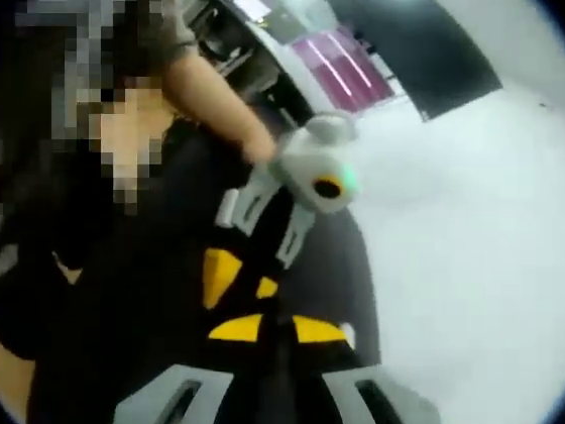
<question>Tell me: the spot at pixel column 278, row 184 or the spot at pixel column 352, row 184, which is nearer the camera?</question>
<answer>The spot at pixel column 352, row 184</answer>
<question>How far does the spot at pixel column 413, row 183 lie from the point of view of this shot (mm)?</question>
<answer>855 mm</answer>
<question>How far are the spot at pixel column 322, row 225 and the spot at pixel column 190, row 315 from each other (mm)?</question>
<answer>364 mm</answer>
